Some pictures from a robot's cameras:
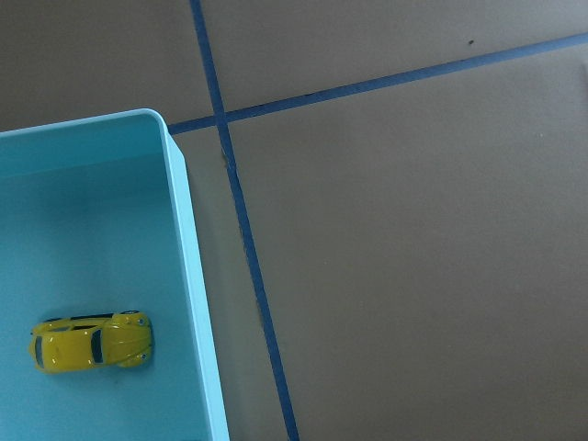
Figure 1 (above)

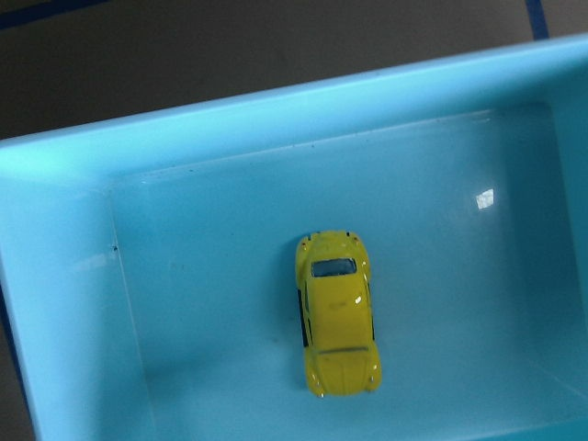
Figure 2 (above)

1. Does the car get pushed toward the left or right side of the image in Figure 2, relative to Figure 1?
right
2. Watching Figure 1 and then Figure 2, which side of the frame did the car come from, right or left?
left
